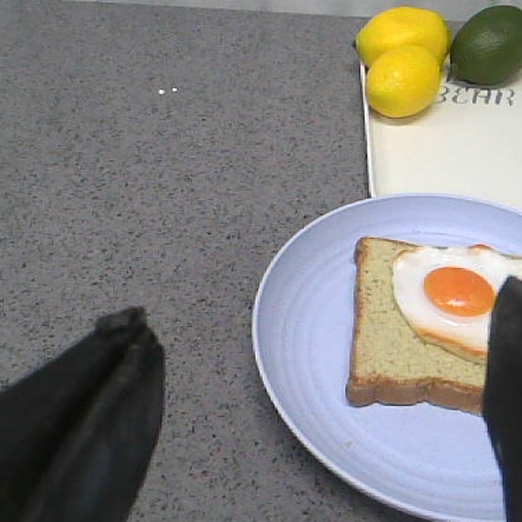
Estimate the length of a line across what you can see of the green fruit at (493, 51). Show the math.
Physical span: about 6.9 cm
Edges: (493, 7), (493, 84)
Span in the image = 84 - 7 = 77 px
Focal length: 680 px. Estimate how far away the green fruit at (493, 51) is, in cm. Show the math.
Distance = focal length * physical span / span in the image = 680 * 6.9 / 77 = 60.9 cm
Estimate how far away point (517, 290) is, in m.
0.110
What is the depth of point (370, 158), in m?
0.519
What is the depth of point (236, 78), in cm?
62.8
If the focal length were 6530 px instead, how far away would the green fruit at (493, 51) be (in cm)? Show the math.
Distance = focal length * physical span / span in the image = 6530 * 6.9 / 77 = 585.2 cm
